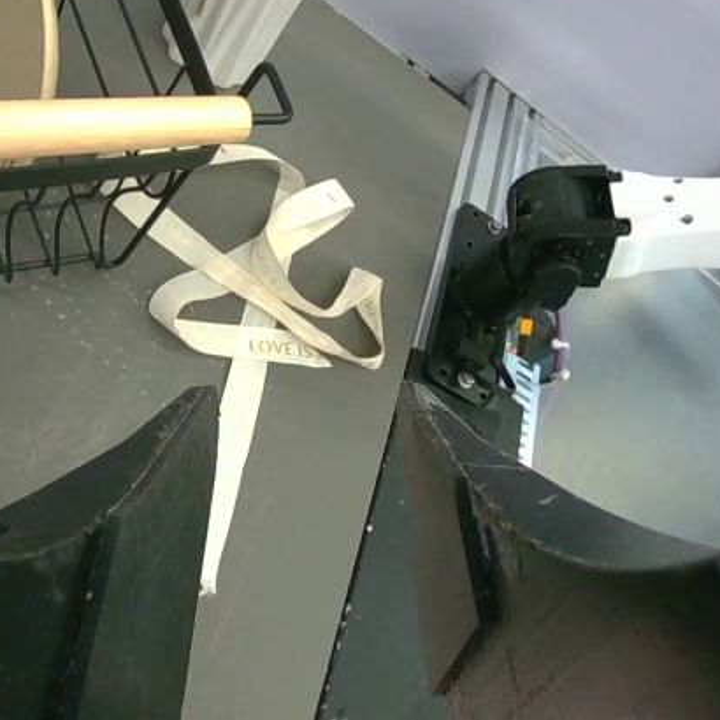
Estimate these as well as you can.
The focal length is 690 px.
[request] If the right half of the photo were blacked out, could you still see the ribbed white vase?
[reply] yes
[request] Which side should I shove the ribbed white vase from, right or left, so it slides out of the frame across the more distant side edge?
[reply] left
